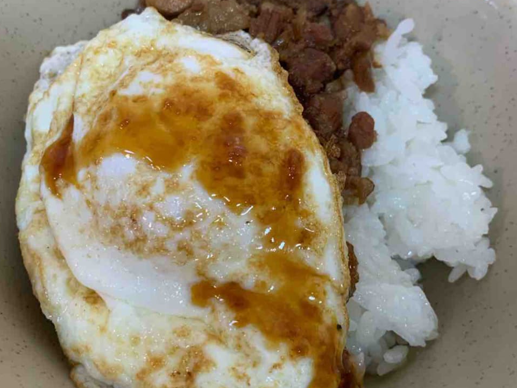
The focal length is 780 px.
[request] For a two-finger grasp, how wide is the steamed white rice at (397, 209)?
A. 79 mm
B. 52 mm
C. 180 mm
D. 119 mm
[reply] A
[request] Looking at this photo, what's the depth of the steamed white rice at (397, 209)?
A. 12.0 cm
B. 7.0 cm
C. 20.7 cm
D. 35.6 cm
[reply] C
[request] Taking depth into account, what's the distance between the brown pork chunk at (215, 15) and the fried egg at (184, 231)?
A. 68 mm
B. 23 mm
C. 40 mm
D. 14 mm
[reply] A
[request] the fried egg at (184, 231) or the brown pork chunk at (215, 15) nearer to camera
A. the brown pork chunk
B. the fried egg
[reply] B
